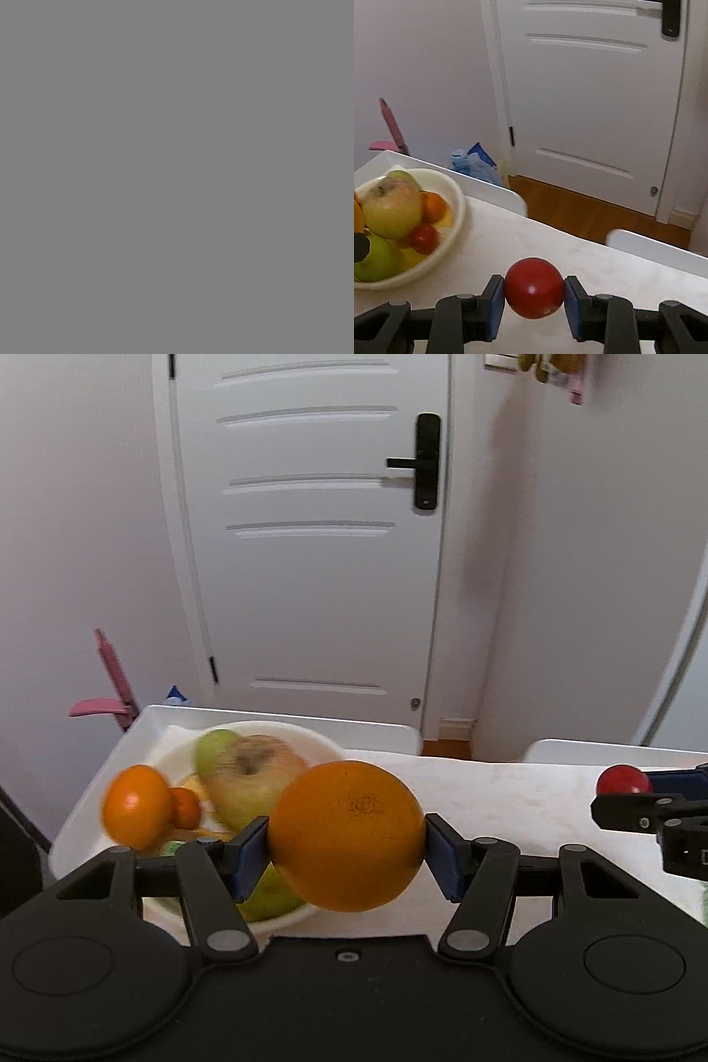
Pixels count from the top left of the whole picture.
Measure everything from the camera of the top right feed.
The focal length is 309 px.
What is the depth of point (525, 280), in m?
0.136
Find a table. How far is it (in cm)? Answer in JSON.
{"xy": [610, 261], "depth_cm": 31.7}
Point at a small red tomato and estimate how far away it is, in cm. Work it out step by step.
Location: (534, 294)
Opposite edges: (534, 257), (534, 319)
Apparent span = 319 − 257 = 62 px
Physical span ≈ 2.9 cm
Distance = focal length × physical span ÷ apparent span = 309 × 2.9 ÷ 62 = 14.5 cm
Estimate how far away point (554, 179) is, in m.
1.565
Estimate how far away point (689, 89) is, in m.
0.907
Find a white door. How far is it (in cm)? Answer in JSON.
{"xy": [593, 80], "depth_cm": 109.6}
